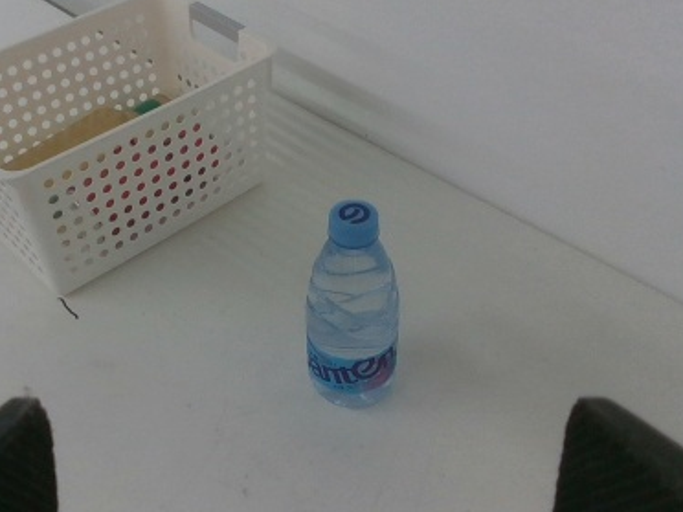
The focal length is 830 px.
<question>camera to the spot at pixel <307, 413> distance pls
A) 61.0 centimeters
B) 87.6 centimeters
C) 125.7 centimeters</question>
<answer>A</answer>
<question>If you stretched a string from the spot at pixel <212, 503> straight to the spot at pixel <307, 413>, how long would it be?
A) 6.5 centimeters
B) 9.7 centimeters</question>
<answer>B</answer>
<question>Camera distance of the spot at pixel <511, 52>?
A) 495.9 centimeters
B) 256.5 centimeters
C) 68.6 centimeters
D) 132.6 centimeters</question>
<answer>C</answer>
